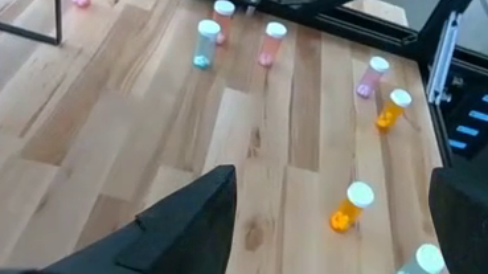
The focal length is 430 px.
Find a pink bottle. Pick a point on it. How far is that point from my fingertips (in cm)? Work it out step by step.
Where the fingertips would meet: at (342, 188), depth: about 11.0 cm
Pink bottle: at (377, 65), depth: about 61.4 cm
Ahead = object depth - fingertip depth = 61.4 - 11.0 = 50.4 cm
Right of the fingertips: about 9.7 cm
Down from the fingertips: about -8.8 cm
Straight-line distance = sqrt(ahead^2 + right^2 + down^2) = sqrt(50.4^2 + 9.7^2 + (-8.8)^2) = 52.1 cm
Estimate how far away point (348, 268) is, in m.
0.44
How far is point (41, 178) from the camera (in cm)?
39.8
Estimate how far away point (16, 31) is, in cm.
51.0
